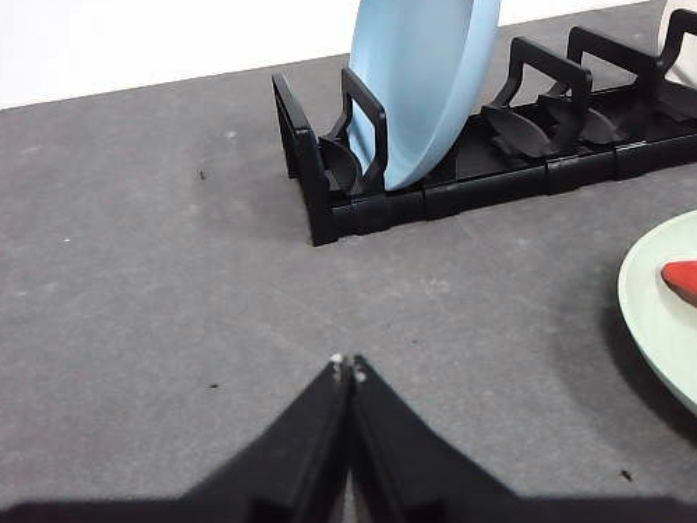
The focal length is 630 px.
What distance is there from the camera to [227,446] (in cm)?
27.5

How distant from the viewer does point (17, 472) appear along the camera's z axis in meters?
0.275

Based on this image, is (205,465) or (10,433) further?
(10,433)

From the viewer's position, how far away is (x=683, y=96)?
19.21 inches

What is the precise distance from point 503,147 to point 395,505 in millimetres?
418

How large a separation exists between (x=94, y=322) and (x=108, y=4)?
0.464 meters

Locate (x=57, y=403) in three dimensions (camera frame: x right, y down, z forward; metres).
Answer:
(-0.139, 0.068, 0.306)

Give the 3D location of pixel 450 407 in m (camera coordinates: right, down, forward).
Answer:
(0.045, 0.065, 0.281)

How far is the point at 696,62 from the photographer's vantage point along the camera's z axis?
1.628 ft

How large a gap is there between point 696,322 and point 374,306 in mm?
157

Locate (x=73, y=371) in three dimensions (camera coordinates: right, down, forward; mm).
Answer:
(-140, 56, 324)

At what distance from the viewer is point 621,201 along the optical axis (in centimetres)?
40.8

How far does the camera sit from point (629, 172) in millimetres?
433

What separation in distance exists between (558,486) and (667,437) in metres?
0.052

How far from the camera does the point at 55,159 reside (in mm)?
565

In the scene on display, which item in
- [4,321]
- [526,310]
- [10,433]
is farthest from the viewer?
[4,321]

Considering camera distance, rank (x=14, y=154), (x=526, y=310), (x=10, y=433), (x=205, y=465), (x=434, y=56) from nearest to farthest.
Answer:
(x=205, y=465)
(x=10, y=433)
(x=526, y=310)
(x=434, y=56)
(x=14, y=154)

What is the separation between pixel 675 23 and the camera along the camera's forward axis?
0.500m

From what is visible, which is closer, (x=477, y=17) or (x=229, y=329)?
(x=477, y=17)

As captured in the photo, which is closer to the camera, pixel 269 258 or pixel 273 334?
pixel 273 334

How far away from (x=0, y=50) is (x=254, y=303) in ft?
1.687

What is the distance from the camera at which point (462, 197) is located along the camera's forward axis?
41.2cm

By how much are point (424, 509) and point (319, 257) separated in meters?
0.328
